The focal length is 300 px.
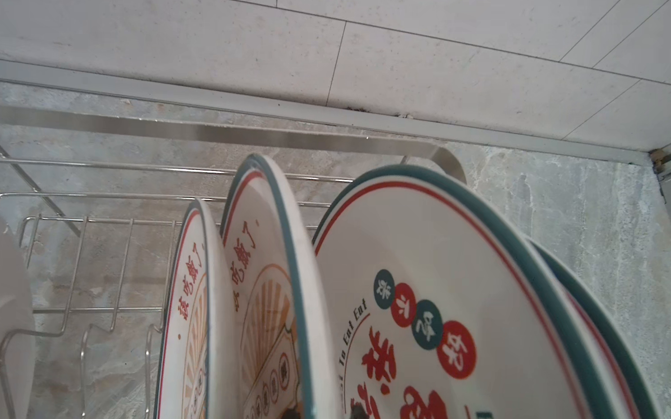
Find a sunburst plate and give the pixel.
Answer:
[261, 298]

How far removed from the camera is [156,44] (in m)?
0.295

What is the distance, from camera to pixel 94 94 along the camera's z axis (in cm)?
28.4

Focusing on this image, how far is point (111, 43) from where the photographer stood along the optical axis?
29.1cm

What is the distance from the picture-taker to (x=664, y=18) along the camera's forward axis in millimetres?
299

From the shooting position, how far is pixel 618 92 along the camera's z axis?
36.5 centimetres

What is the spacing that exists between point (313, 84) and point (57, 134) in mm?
239

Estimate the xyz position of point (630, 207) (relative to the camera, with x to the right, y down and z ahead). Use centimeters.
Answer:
(34.2, 0.1, 37.9)

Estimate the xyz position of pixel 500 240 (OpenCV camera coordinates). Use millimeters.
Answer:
(42, 8, 80)

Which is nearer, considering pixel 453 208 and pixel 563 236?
pixel 453 208

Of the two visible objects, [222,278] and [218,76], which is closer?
[222,278]

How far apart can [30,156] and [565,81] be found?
1.678ft

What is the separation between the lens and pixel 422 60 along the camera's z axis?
12.73 inches

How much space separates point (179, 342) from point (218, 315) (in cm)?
13.7

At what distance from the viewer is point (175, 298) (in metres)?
0.185

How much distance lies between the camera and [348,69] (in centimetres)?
32.8

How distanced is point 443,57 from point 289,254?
308 millimetres
